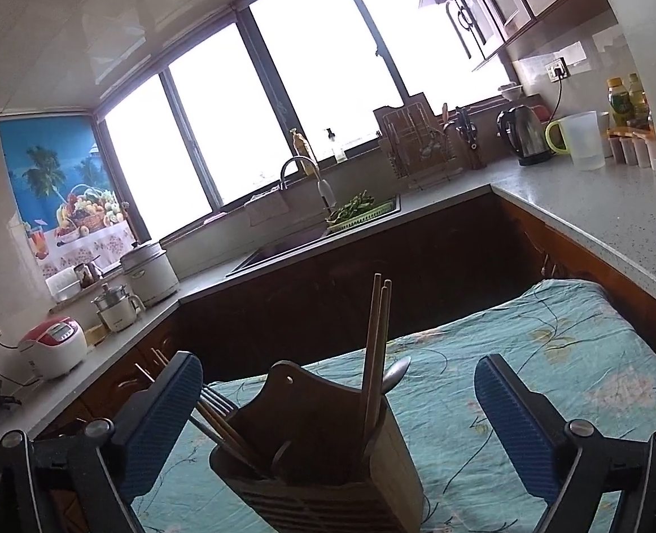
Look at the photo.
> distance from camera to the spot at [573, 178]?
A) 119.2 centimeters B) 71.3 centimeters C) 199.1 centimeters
B
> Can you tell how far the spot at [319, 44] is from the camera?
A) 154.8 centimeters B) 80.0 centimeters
A
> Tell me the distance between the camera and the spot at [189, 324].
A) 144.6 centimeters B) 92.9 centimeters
A
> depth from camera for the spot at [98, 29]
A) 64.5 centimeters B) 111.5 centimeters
B
